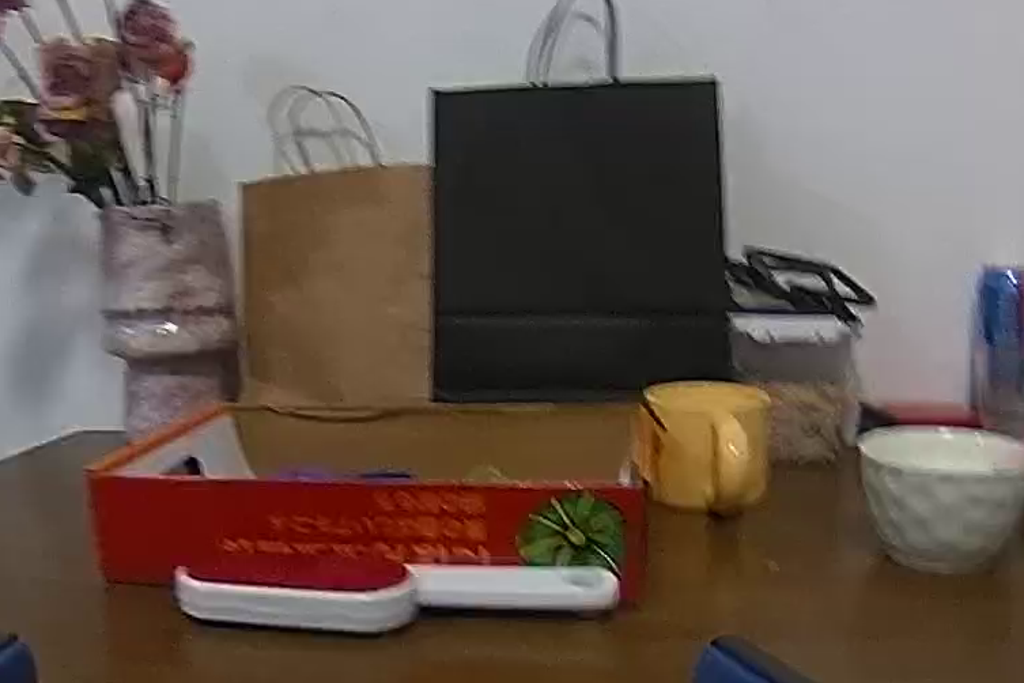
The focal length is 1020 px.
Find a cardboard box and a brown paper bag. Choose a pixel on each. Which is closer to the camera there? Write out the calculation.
Cardboard box: at (271, 513), depth: about 57.4 cm
Brown paper bag: at (339, 249), depth: about 95.2 cm
Compare the depths: 57.4 < 95.2
Closer: cardboard box
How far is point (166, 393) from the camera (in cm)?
98.7
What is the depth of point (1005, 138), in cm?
79.2
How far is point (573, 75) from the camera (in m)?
0.91
